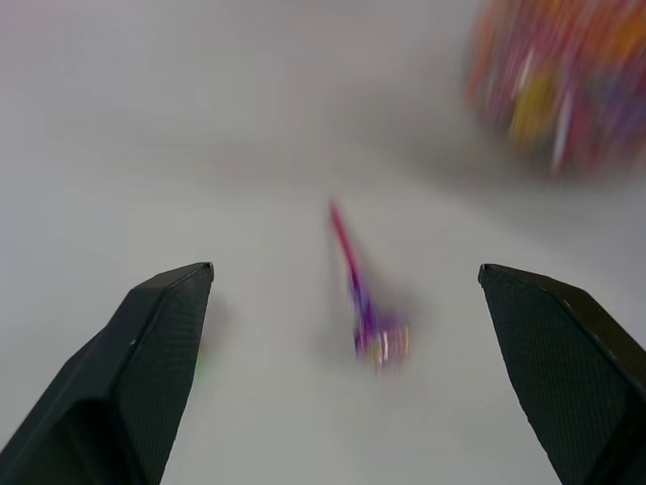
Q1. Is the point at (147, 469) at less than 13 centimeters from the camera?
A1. yep

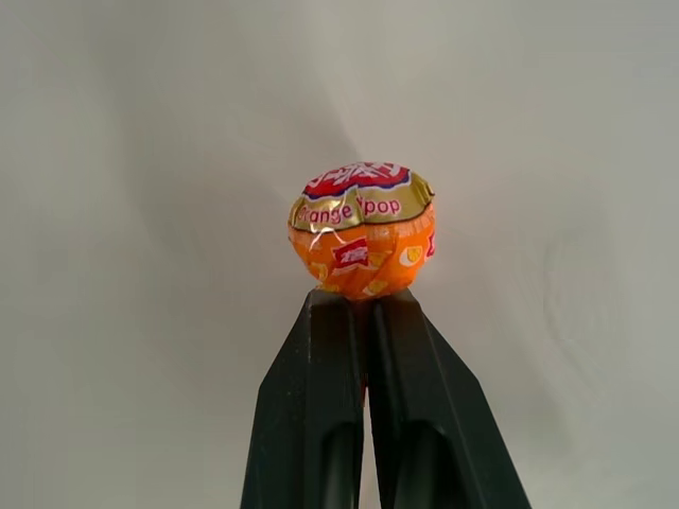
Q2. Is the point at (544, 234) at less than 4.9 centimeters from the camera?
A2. nope

